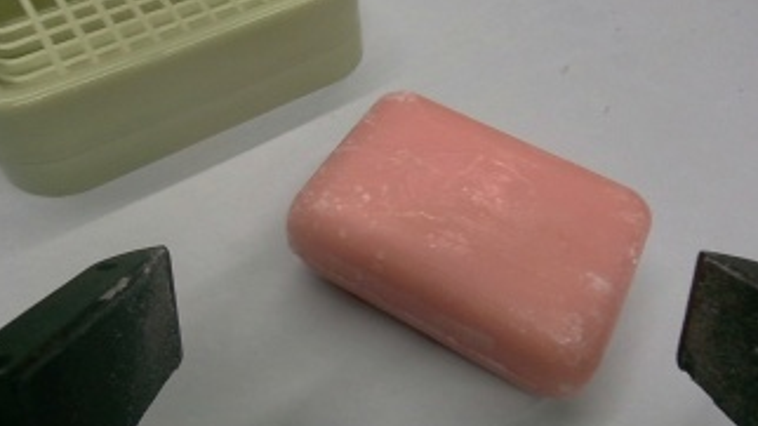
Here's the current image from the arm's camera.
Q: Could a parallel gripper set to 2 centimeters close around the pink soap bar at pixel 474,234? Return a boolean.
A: false
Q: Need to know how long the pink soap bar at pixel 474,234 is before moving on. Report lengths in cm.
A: 7.4
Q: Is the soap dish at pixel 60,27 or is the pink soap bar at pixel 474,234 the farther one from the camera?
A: soap dish
